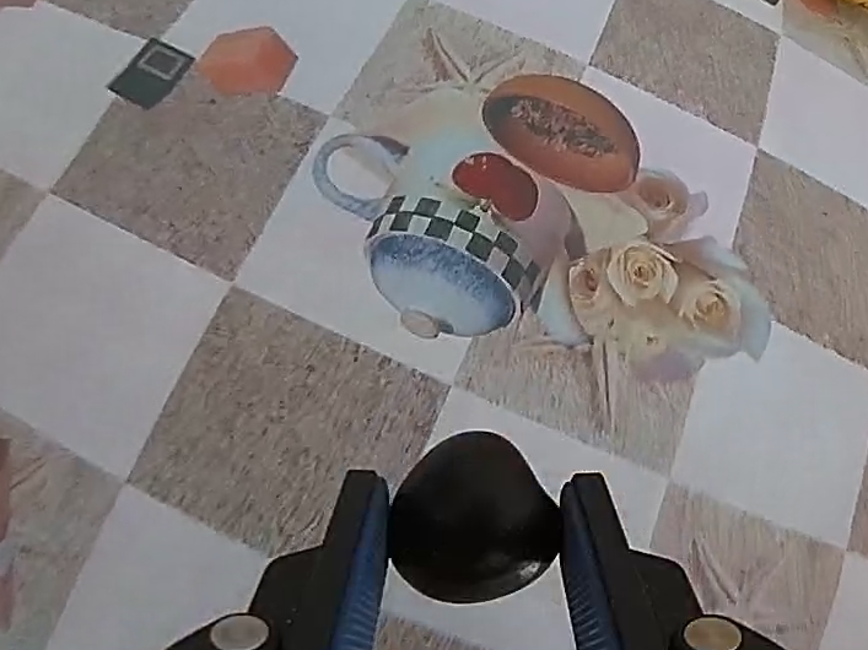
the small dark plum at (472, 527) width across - 3 centimeters.
